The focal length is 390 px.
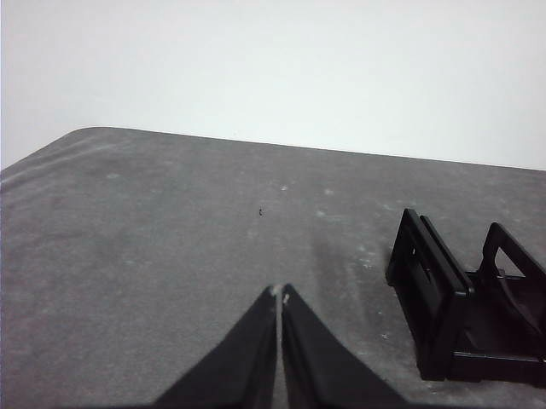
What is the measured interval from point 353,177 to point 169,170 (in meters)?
0.284

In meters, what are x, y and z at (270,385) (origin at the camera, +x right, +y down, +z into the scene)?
(-0.003, 0.049, 0.105)

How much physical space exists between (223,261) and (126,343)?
0.123 m

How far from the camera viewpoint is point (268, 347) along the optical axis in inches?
3.78

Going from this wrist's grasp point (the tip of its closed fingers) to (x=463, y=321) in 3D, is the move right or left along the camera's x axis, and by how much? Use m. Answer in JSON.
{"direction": "right", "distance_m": 0.119}

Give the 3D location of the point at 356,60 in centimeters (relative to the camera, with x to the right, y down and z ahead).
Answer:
(12.8, -24.0, 64.7)

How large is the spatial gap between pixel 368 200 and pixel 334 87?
235mm

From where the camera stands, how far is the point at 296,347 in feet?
0.284

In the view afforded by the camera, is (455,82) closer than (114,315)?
No

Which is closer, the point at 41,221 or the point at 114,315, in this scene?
the point at 114,315

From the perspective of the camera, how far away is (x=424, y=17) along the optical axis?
0.614m

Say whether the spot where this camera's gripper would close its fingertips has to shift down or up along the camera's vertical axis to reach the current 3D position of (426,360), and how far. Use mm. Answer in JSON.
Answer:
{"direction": "down", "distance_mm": 81}

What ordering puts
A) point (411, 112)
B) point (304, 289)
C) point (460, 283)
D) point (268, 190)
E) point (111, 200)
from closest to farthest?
1. point (460, 283)
2. point (304, 289)
3. point (111, 200)
4. point (268, 190)
5. point (411, 112)

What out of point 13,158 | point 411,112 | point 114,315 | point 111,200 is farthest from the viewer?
point 13,158

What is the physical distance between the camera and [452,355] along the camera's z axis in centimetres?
26.9

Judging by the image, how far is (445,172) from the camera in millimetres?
675

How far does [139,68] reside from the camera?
666 mm

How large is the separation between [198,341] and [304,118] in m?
0.491

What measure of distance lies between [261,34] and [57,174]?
1.231ft

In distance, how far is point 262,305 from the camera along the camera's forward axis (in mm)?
107

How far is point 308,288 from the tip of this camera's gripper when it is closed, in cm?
23.9

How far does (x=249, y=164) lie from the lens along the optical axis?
624 mm

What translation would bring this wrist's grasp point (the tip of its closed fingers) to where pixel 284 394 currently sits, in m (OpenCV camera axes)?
(0.002, 0.096, 0.133)

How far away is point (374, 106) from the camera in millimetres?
679

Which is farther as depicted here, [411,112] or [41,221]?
[411,112]

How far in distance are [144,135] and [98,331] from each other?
1.607ft

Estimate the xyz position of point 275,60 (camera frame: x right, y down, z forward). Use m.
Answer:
(-0.007, -0.242, 0.651)
